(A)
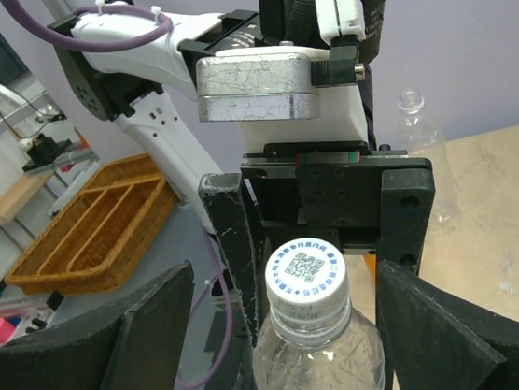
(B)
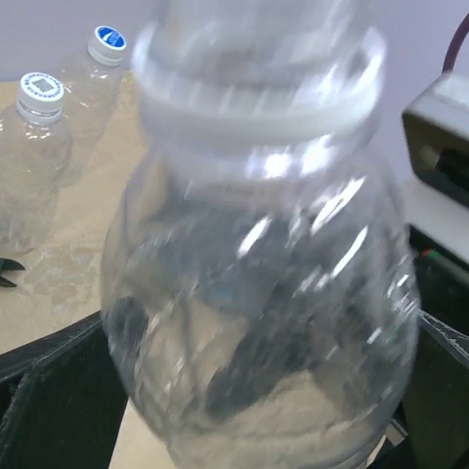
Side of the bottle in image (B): left.
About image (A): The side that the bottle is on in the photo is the right.
